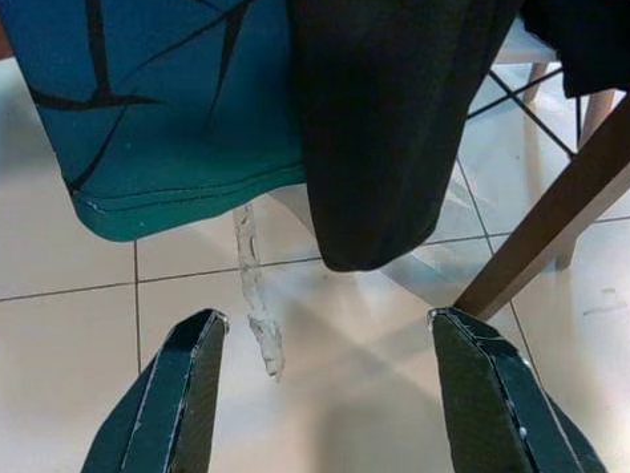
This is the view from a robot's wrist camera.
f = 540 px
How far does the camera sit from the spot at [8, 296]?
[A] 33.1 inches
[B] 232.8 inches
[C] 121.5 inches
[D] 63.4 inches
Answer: A
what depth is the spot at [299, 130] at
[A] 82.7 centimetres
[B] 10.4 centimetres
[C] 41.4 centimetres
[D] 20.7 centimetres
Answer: D
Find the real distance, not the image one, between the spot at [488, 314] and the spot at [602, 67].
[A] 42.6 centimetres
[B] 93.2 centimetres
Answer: A
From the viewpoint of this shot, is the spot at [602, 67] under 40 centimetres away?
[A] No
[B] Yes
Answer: A
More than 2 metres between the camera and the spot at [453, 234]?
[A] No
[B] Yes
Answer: A
